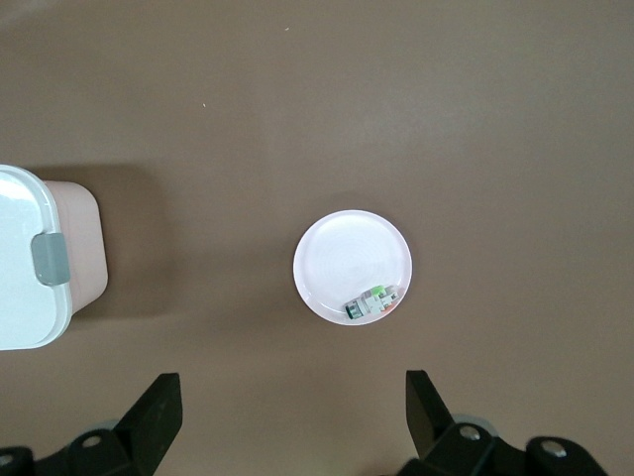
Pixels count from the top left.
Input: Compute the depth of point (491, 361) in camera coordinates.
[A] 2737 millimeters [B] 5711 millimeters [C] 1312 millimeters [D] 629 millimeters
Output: [D] 629 millimeters
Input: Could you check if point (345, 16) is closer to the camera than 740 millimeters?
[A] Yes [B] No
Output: [A] Yes
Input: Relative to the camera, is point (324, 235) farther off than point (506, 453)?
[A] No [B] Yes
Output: [B] Yes
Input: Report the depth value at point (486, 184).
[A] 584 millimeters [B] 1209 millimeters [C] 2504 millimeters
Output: [A] 584 millimeters
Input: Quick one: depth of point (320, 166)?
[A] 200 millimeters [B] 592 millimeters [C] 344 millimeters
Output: [B] 592 millimeters
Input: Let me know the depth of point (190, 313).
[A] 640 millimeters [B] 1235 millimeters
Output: [A] 640 millimeters
